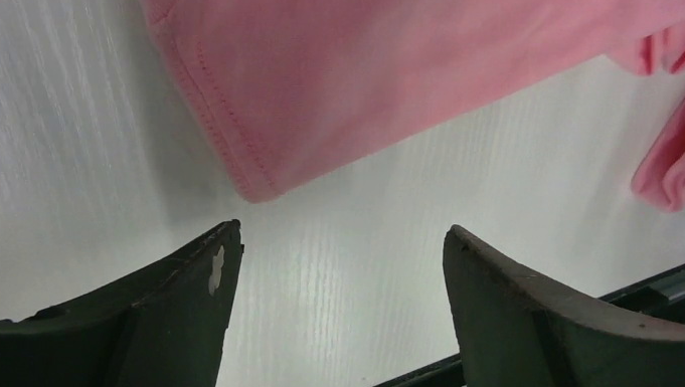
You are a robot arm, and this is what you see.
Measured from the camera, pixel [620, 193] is eleven inches away.
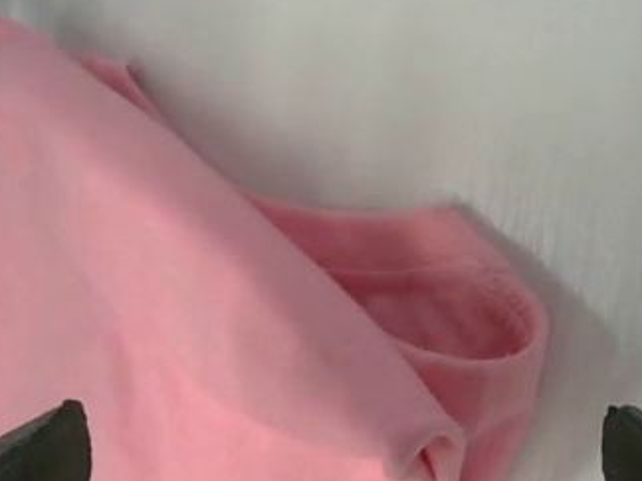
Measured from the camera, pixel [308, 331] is eight inches away.
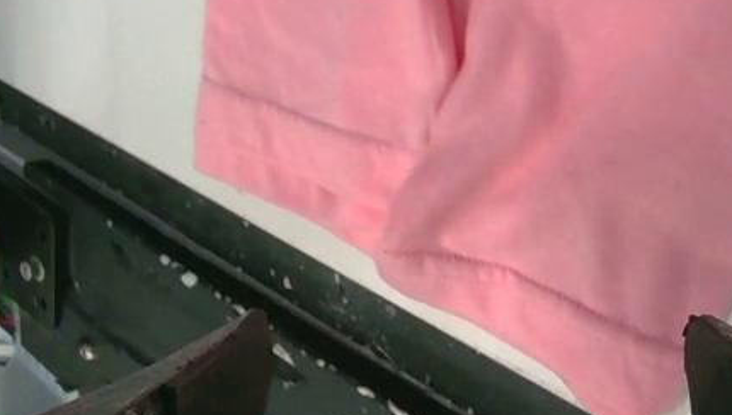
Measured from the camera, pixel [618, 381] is eight inches away.
